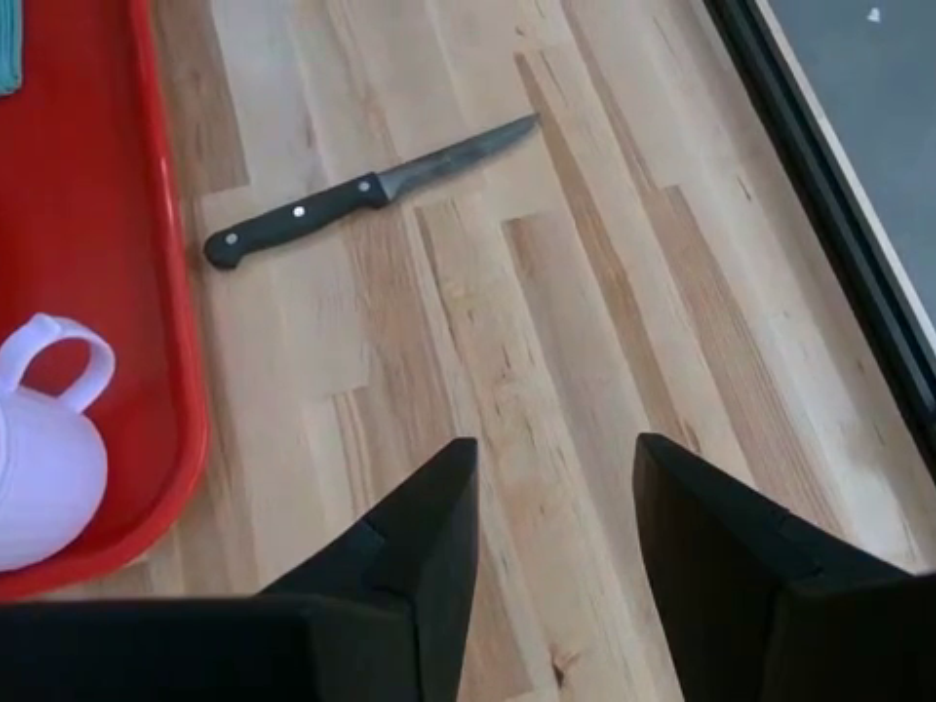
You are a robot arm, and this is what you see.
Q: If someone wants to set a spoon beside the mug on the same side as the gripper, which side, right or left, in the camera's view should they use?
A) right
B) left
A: A)
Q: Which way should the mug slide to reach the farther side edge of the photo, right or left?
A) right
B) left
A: A)
